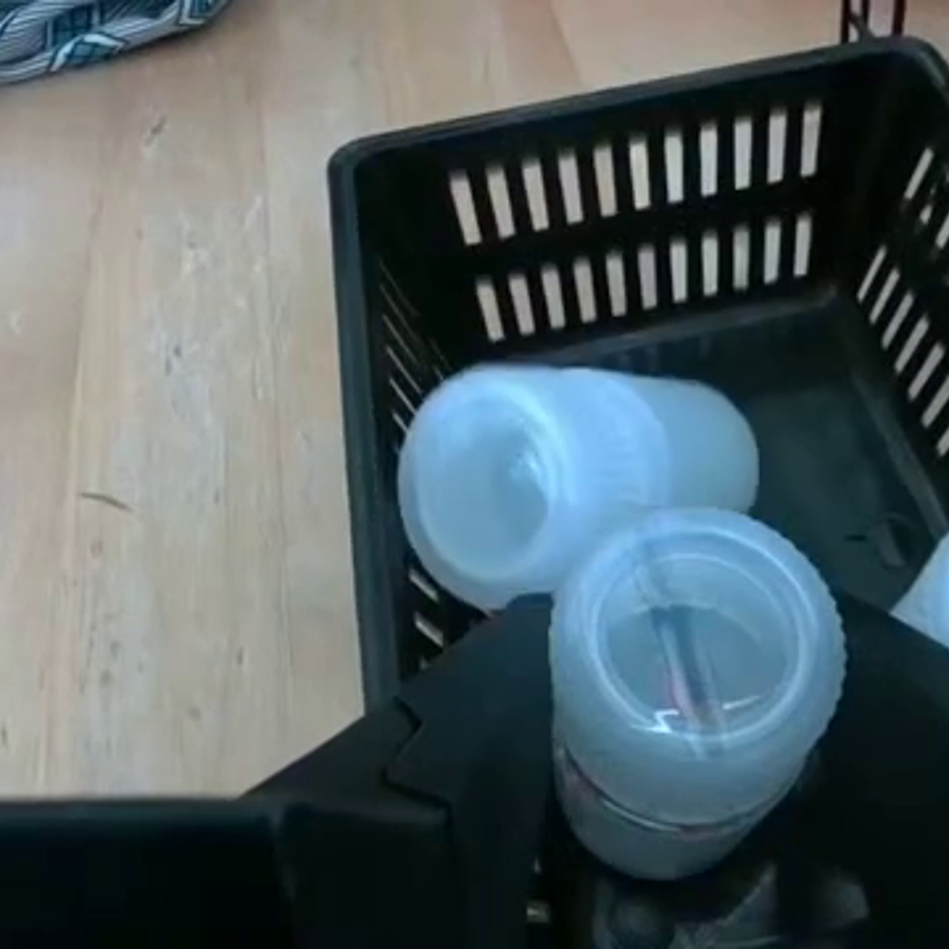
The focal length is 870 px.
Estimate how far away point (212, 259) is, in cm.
22.0
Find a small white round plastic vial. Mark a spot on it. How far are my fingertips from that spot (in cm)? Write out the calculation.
Where the fingertips would meet: at (677, 631), depth ≈ 10.9 cm
Small white round plastic vial: at (691, 623), depth ≈ 9.4 cm
Forward = object depth - fingertip depth = 9.4 - 10.9 = -1.5 cm
Right of the fingertips ≈ 0.0 cm
Down from the fingertips ≈ -0.3 cm
Distance = √(forward² + right² + down²) = √((-1.5)² + 0.0² + (-0.3)²) = 1.5 cm
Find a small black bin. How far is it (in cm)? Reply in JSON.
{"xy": [763, 228], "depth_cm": 18.6}
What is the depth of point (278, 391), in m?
0.196
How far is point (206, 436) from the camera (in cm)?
19.0
